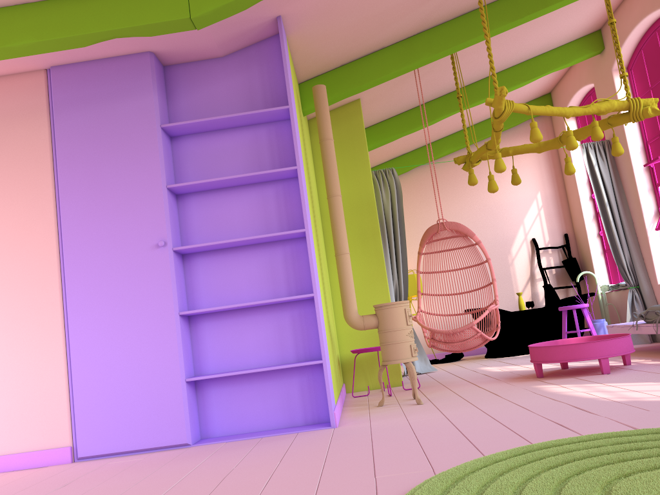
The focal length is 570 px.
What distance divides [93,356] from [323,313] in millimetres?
1671

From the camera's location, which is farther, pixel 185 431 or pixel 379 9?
pixel 379 9

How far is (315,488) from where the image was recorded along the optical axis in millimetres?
2425

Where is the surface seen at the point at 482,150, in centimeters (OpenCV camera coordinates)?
(148, -101, 556)

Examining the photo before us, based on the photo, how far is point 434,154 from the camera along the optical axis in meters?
9.54

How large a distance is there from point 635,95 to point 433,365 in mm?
4503

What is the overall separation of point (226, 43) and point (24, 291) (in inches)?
93.9

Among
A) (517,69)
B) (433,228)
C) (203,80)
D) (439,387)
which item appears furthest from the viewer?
(517,69)

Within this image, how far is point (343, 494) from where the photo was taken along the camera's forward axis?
2.27m

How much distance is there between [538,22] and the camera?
651 cm

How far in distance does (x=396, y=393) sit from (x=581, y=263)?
5.30 meters

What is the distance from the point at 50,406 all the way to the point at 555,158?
8448 millimetres

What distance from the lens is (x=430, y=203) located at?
9.61m

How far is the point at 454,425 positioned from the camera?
11.3 feet

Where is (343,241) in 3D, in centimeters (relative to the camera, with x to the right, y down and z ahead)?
(12, -11, 485)

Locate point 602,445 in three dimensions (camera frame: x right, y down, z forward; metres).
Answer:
(1.09, 0.77, 2.29)

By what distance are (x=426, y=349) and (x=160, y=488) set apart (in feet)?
22.7

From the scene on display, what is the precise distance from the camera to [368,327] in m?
4.75

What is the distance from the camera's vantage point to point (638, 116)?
487 cm

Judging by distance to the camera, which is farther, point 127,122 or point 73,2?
point 127,122

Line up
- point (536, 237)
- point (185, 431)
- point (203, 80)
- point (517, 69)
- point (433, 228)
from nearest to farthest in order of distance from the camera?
1. point (185, 431)
2. point (203, 80)
3. point (433, 228)
4. point (517, 69)
5. point (536, 237)

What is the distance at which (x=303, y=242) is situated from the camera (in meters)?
4.34
